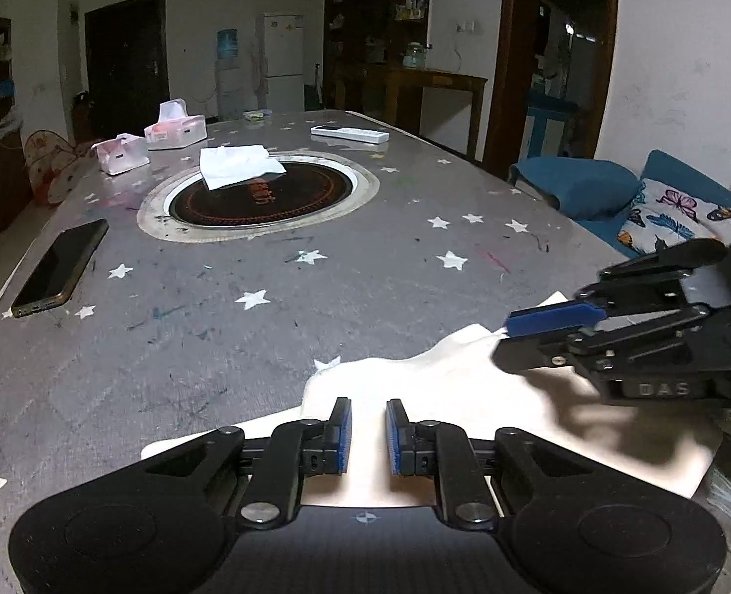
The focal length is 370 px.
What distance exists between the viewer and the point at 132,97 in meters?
3.29

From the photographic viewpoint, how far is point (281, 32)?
3387 millimetres

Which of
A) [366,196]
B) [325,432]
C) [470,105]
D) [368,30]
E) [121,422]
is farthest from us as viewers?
[368,30]

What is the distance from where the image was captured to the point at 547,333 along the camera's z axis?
16.7 centimetres

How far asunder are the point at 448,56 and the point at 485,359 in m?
2.90

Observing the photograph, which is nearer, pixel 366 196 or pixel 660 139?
pixel 366 196

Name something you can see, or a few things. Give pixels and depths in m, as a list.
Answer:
- round inset hotplate (261, 197): 0.421 m
- grey star-patterned table (267, 316): 0.241 m
- cream cloth (439, 390): 0.180 m
- white tissue (237, 165): 0.509 m
- blue sofa (612, 192): 1.160 m
- remote (348, 132): 0.643 m

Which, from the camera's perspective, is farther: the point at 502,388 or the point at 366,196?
the point at 366,196

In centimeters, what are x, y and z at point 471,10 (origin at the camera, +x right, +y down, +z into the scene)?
(73.7, -204.6, 193.8)

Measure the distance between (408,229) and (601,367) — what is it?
0.820ft

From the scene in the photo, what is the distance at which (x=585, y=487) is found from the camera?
5.8cm

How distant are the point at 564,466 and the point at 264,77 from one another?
467.8 cm

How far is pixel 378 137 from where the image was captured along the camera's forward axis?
62.1 cm

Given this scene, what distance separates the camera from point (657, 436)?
148 mm

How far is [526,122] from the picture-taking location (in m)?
2.50

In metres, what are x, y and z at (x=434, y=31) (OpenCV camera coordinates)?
(0.541, -2.127, 2.333)

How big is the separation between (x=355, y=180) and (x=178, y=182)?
10.32 inches

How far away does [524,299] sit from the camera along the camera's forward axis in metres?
0.27
